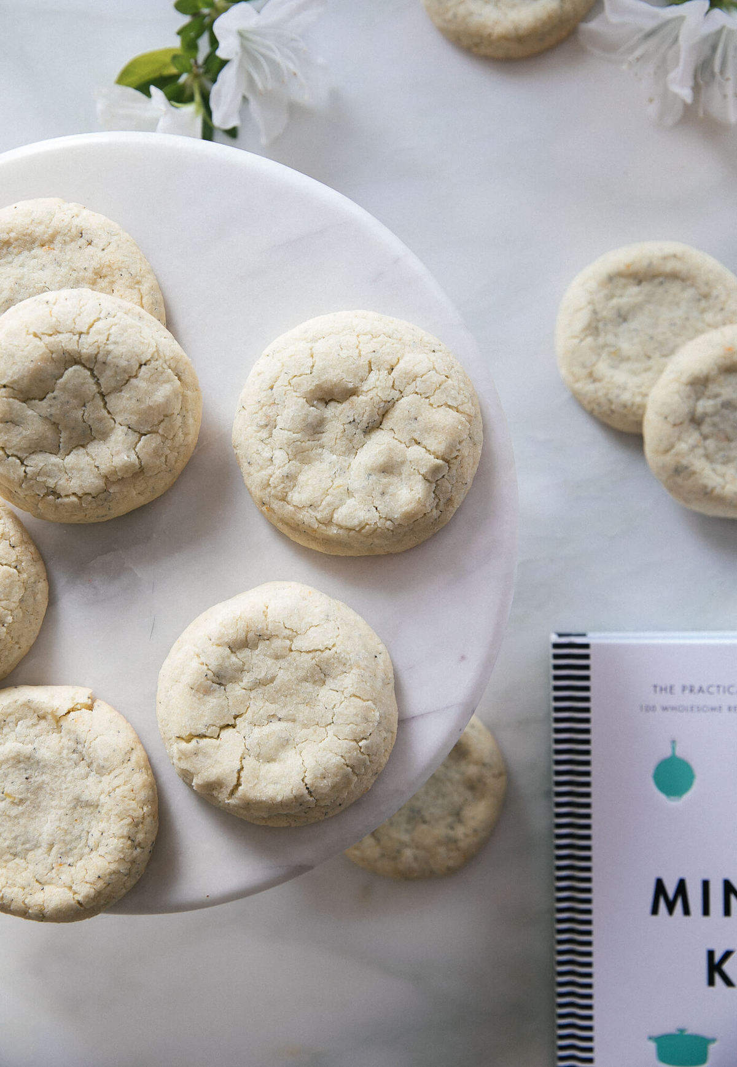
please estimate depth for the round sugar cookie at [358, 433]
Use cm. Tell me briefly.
It's about 36.3 cm away.
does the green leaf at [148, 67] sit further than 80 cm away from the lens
no
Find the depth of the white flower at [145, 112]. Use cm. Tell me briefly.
It's roughly 47.3 cm from the lens.
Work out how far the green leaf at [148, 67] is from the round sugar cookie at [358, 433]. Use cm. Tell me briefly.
Estimated: 22.7 cm.
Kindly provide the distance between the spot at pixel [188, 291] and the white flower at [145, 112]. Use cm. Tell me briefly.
Best guess: 14.0 cm.
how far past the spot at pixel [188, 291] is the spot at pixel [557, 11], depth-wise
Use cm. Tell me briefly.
Around 11.5 cm deeper.
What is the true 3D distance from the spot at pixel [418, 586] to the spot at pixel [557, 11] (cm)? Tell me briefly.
Estimated: 27.1 cm.
